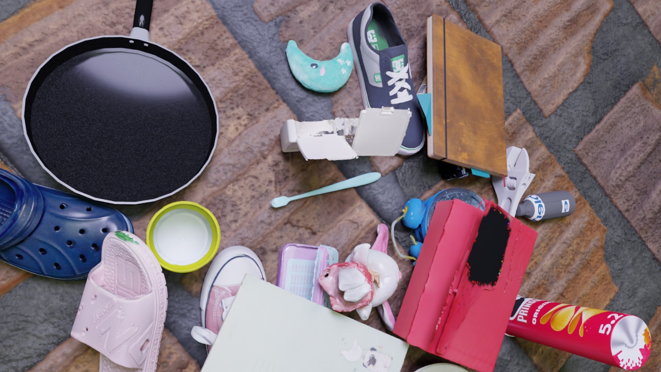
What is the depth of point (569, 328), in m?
0.653
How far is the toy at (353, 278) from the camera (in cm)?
64.2
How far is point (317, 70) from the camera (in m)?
0.699
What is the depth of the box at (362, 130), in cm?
62.5
